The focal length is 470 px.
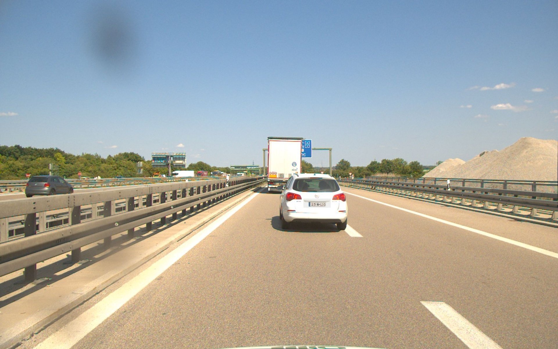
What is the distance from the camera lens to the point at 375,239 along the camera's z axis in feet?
36.0

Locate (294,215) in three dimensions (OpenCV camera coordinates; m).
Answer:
(0.27, 1.00, 11.39)

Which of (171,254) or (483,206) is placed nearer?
(171,254)

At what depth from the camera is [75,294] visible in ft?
18.2

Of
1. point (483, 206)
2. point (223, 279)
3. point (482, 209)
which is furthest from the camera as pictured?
point (483, 206)

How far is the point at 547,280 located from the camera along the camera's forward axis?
6952 millimetres

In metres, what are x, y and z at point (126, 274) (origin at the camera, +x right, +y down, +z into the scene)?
(-2.29, 1.42, 6.84)

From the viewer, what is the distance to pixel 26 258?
514cm

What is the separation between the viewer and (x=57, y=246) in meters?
5.85

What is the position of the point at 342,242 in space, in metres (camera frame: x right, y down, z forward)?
(1.30, 1.51, 10.42)

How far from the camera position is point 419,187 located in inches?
1182

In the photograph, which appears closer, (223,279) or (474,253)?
(223,279)

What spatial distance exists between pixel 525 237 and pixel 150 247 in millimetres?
8850

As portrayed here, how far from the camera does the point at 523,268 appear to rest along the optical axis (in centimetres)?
770

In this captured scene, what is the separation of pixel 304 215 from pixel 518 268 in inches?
194

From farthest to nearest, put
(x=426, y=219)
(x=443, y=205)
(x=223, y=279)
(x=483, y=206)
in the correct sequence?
(x=443, y=205) → (x=483, y=206) → (x=426, y=219) → (x=223, y=279)

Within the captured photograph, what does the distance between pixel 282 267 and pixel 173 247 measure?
2.88 meters

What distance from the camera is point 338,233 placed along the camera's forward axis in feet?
38.7

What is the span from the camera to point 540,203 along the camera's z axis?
16.0 meters

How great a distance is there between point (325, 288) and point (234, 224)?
7.79 metres

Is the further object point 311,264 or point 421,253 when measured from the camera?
point 421,253

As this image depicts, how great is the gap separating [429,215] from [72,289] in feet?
47.4

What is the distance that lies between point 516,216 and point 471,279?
1109 cm
